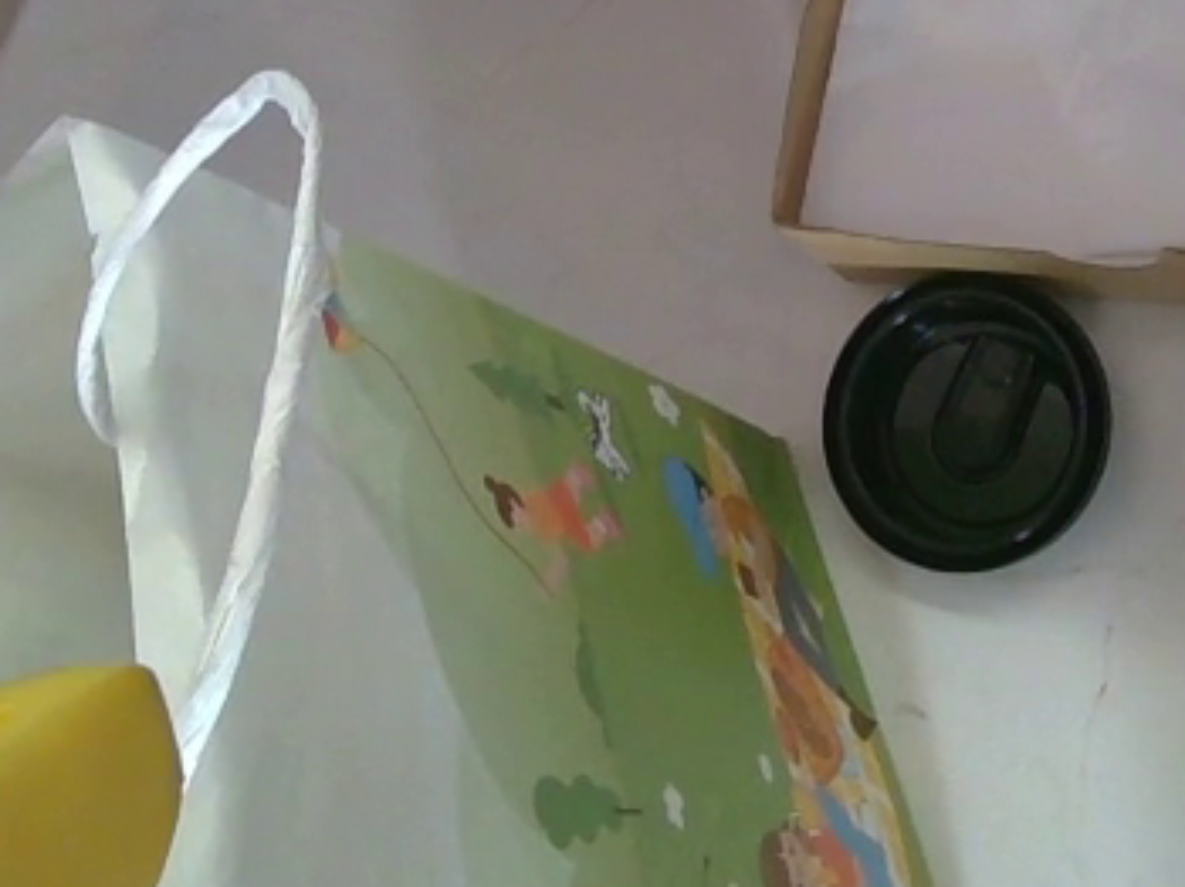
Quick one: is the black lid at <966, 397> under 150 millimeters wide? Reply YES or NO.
YES.
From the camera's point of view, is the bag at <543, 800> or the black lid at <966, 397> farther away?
black lid
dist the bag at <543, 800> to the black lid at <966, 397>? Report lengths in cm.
20.9
